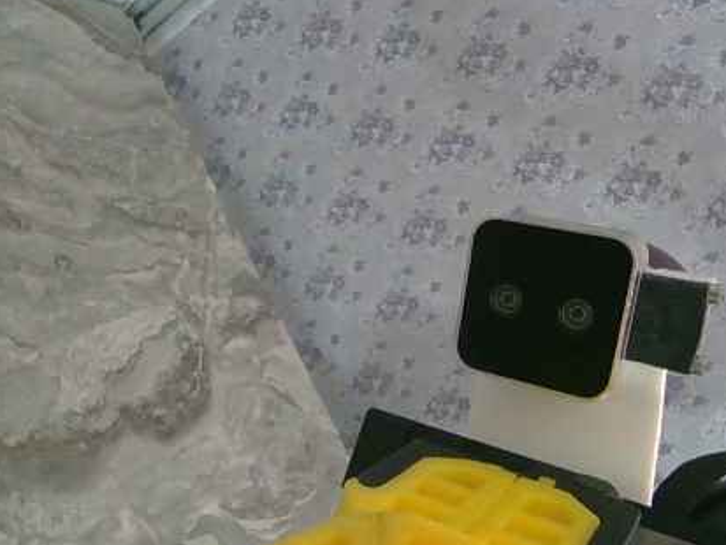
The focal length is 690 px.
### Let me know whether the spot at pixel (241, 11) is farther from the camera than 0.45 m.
Yes

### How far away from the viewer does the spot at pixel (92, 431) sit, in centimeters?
I'd say 46.5 cm.

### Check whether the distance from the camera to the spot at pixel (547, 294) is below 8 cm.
No

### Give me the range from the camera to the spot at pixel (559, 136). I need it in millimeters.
It's about 641 mm away.

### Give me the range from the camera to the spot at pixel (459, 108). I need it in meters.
Maybe 0.670 m.

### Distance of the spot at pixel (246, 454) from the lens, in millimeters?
The camera is 582 mm from the spot at pixel (246, 454).

